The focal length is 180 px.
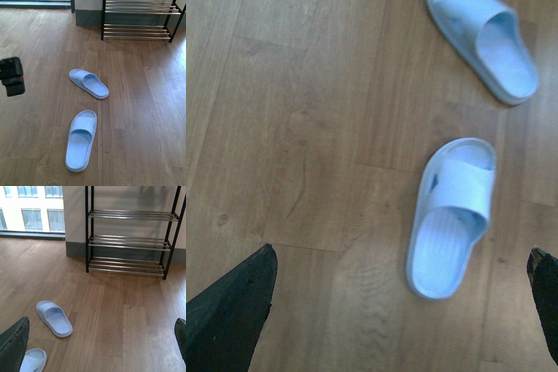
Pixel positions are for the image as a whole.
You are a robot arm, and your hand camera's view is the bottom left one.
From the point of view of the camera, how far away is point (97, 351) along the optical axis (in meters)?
0.662

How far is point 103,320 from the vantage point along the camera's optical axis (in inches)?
31.35

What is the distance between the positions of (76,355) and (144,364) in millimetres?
247

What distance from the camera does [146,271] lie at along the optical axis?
3.934 ft

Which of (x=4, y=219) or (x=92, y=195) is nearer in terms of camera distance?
(x=92, y=195)

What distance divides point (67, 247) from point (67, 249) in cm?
1.5

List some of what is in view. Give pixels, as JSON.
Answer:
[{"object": "shoe rack", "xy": [127, 241]}]

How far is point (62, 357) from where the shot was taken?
64.0 centimetres

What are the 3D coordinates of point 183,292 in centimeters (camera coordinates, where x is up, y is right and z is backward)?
(-7.8, 50.8, -99.3)

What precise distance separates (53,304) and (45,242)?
975 millimetres

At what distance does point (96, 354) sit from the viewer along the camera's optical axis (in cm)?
65.1

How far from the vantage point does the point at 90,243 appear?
1.224 metres

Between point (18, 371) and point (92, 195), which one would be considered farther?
point (92, 195)

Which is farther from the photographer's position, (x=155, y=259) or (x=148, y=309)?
(x=155, y=259)

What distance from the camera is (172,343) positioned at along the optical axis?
69.5cm

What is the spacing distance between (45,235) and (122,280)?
100.5 cm

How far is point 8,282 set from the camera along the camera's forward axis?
1042 millimetres

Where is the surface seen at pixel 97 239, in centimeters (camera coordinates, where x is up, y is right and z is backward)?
(28.6, 3.3, -129.7)
